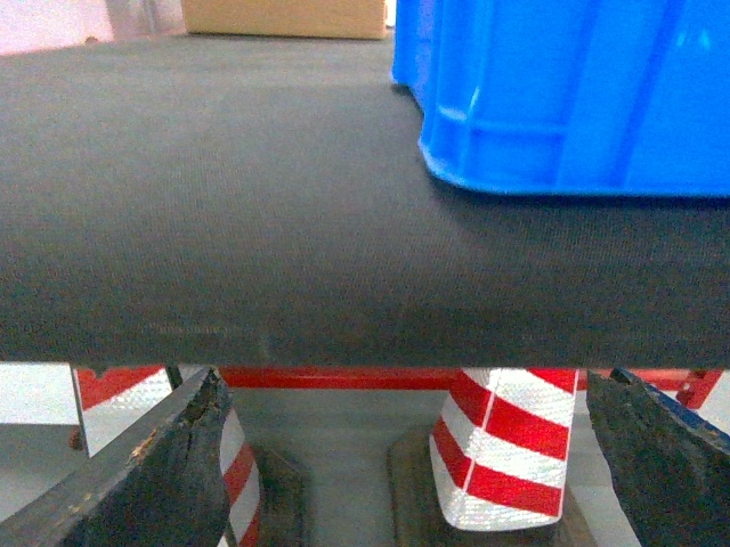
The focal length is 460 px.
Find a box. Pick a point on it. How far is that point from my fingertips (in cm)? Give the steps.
Where the fingertips would meet: at (414, 387), depth: about 10.0 cm
Box: at (269, 17), depth: about 100.6 cm
Forward = object depth - fingertip depth = 100.6 - 10.0 = 90.6 cm
Right of the fingertips: about -23.9 cm
Down from the fingertips: about -61.0 cm
Total distance = sqrt(forward^2 + right^2 + down^2) = sqrt(90.6^2 + (-23.9)^2 + (-61.0)^2) = 111.8 cm
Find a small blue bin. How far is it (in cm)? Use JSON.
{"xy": [568, 97], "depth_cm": 16.6}
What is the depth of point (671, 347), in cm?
18.7
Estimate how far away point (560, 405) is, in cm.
69.0
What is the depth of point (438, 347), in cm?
19.0
